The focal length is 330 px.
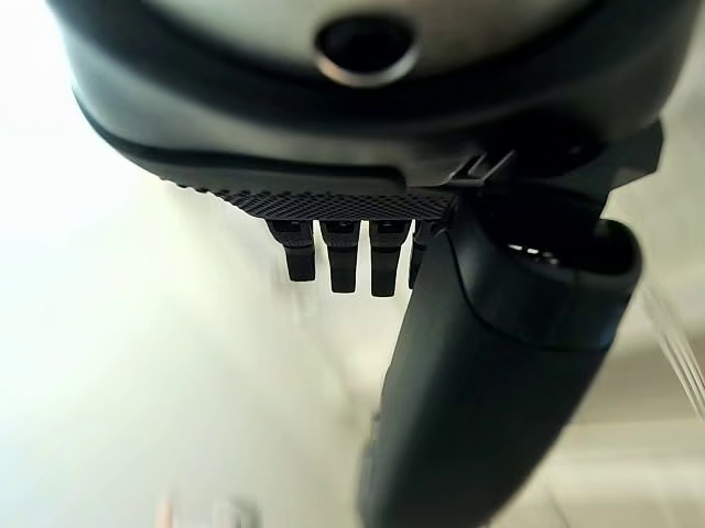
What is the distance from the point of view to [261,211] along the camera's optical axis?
0.301 feet

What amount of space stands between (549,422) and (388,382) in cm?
3.6

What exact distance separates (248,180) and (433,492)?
0.267 ft

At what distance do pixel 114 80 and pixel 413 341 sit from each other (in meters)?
0.069

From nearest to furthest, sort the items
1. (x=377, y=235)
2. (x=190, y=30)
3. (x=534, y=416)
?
(x=190, y=30) → (x=534, y=416) → (x=377, y=235)

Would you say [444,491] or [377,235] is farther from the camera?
[377,235]

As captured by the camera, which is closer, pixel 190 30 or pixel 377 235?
pixel 190 30

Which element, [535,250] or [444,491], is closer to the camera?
[535,250]

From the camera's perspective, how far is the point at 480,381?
0.063 meters

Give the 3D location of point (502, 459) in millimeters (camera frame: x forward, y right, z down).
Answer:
(71, 28, 38)

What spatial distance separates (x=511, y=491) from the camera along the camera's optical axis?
74 millimetres

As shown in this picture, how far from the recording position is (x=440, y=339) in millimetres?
66

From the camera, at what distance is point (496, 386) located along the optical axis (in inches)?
2.47

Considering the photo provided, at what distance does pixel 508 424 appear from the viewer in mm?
66

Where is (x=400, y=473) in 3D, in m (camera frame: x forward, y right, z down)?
(0.080, 0.008, 0.046)

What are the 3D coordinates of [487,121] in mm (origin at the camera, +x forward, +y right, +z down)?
(50, 18, -24)

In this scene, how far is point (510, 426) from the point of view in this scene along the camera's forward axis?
6.6 centimetres

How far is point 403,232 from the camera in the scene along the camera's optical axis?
0.481 ft

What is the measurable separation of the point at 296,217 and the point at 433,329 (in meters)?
0.053

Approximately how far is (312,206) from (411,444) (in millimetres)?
62

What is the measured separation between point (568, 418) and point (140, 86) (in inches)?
3.73

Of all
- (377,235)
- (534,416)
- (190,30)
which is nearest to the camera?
(190,30)

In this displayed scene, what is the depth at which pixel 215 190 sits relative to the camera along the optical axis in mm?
73
